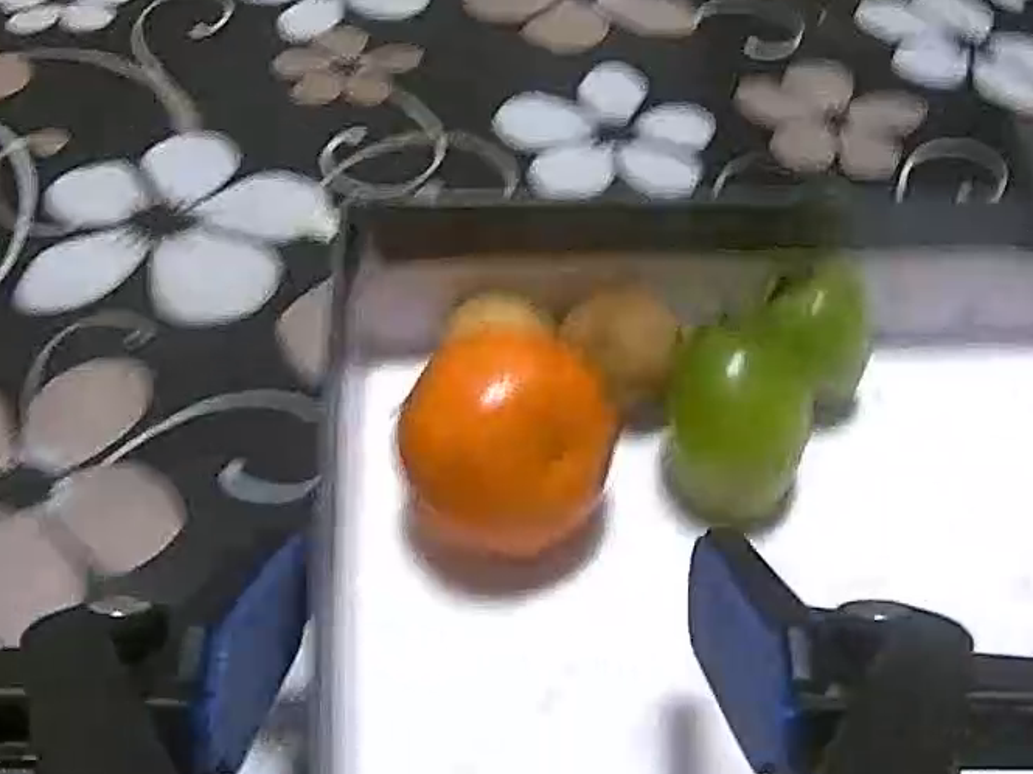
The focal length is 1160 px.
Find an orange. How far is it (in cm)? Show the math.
Pixel: (505, 426)
Opposite edges: (478, 550), (530, 331)
Size in the image = √((530 − 478)² + (550 − 331)²) = 225 px
Physical size ≈ 3.9 cm
Distance = focal length × physical size ÷ size in the image = 1160 × 3.9 ÷ 225 = 20.1 cm
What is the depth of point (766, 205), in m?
0.229
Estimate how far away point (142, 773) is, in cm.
7.5
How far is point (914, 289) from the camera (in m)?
0.245
